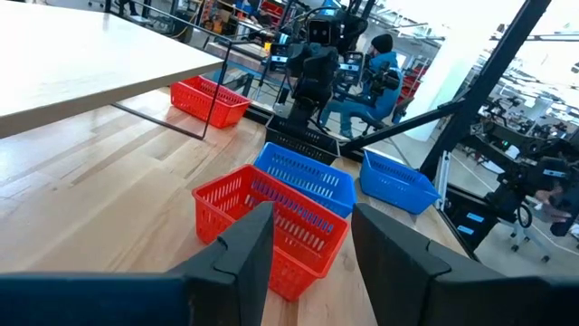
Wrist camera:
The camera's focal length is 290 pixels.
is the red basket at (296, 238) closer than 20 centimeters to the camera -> no
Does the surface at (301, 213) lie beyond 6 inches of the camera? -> yes
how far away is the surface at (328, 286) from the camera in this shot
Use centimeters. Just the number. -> 33.3
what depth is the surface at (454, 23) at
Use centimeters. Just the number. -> 338.6
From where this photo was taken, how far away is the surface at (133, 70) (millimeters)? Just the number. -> 270
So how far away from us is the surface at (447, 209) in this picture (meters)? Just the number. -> 0.823
